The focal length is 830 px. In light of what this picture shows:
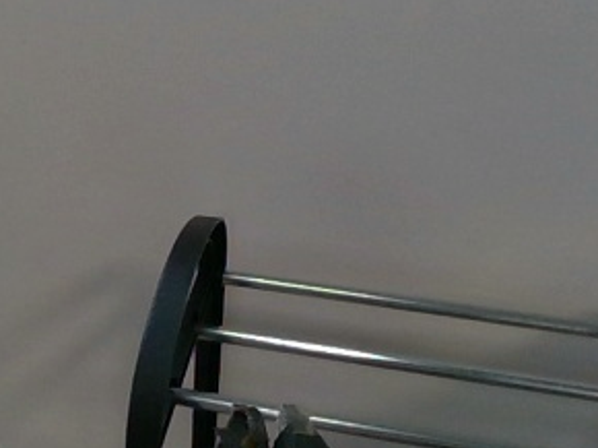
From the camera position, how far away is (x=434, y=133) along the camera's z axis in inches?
19.69

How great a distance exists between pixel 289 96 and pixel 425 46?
8.2cm

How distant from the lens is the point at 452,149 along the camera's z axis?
504 millimetres

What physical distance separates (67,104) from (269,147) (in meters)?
0.131

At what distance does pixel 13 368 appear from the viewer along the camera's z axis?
24.66 inches

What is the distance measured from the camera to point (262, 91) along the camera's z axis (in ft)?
1.631

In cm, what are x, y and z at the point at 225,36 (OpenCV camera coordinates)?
(-4.3, -10.9, 48.2)

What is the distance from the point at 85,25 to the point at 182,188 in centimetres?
11.9

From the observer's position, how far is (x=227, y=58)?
488 mm

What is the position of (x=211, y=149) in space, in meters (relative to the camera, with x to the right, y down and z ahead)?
(-0.056, -0.047, 0.518)

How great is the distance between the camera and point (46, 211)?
1.813 feet

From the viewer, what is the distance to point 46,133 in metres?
0.524

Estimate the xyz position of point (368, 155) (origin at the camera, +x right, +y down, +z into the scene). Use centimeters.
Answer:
(4.0, -4.1, 51.1)

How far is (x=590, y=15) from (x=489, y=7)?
2.04 inches

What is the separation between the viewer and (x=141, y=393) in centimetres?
36.3

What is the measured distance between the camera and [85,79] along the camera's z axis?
1.650 ft

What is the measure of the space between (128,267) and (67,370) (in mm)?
116

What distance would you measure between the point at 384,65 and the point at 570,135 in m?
0.113
